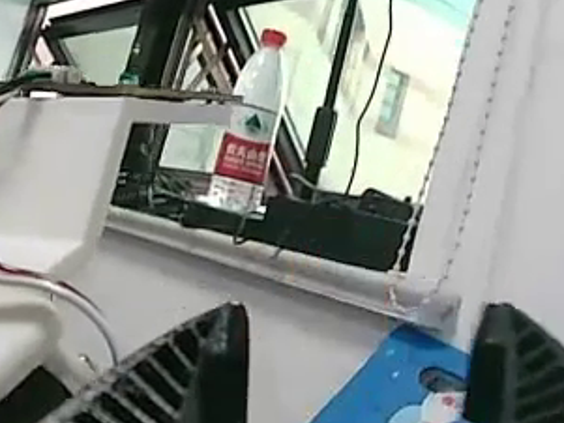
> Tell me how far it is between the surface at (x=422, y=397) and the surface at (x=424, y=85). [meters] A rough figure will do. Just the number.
0.47
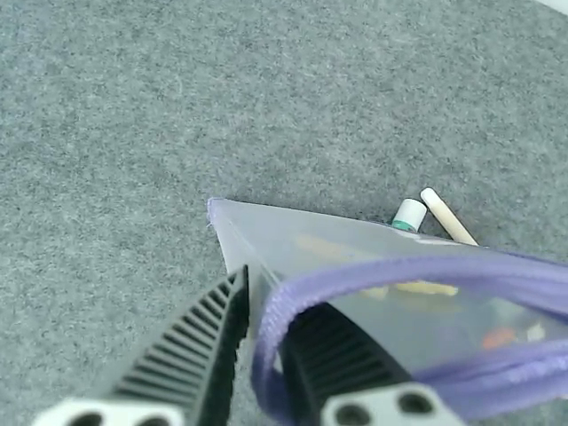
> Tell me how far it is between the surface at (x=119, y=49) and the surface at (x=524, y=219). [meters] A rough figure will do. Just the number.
0.37
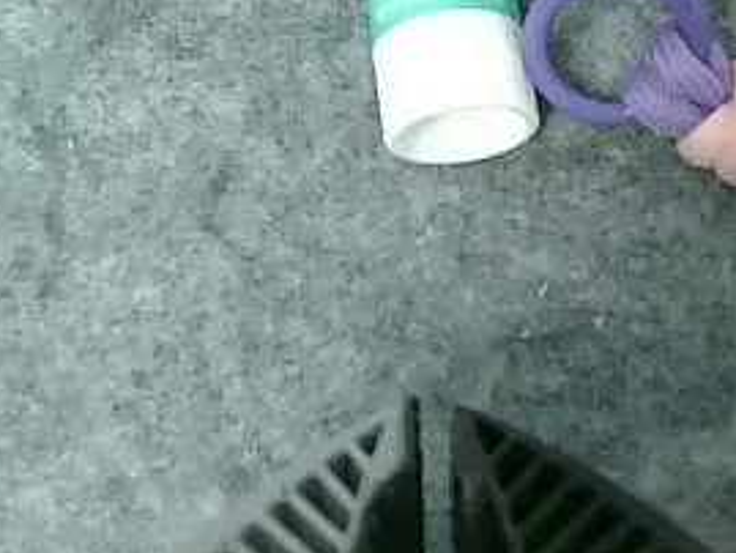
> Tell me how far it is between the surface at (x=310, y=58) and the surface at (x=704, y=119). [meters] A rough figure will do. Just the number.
0.06
